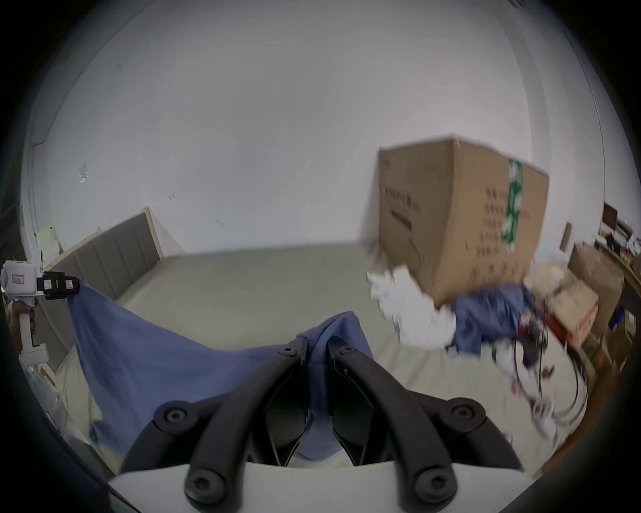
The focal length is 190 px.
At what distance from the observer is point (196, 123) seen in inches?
29.43

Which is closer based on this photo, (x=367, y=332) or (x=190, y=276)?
(x=367, y=332)

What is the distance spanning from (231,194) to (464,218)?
106.8 cm

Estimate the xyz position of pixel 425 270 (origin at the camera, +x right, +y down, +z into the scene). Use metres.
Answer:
(0.325, 0.041, 0.534)

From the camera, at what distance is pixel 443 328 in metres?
0.417

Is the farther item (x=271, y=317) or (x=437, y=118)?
(x=437, y=118)

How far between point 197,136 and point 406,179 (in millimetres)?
1111

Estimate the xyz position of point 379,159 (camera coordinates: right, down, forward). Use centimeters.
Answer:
(30.3, -50.6, 87.4)

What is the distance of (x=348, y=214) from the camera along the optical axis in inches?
39.83

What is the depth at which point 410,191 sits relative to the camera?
1.944ft

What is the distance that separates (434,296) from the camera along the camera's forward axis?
1.646 ft

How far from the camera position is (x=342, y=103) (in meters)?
0.743

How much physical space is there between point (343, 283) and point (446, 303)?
1.234ft

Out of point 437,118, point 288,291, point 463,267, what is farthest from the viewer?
point 437,118

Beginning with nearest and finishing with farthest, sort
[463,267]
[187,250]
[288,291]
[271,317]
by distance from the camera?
1. [463,267]
2. [271,317]
3. [288,291]
4. [187,250]

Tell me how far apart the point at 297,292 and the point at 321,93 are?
95.1 centimetres

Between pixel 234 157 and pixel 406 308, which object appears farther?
pixel 234 157

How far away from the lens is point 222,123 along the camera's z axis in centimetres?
76.7

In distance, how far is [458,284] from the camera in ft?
1.568

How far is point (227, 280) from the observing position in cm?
77.1

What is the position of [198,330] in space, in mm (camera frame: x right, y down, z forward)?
(-395, 238, 502)

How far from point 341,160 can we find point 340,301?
690 mm

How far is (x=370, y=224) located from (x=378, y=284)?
46.7 centimetres
